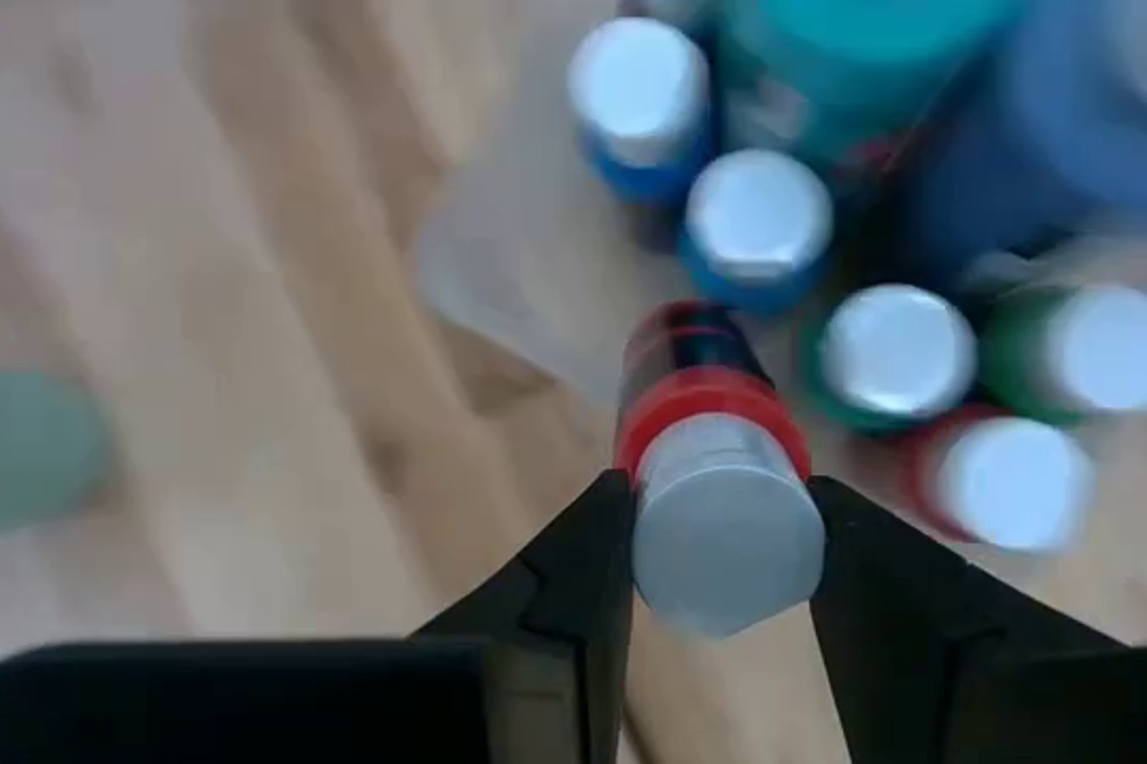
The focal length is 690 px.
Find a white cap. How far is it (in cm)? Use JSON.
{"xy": [640, 66], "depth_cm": 15.1}
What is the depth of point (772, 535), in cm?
9.0
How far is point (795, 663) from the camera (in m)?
0.24
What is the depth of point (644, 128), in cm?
15.1
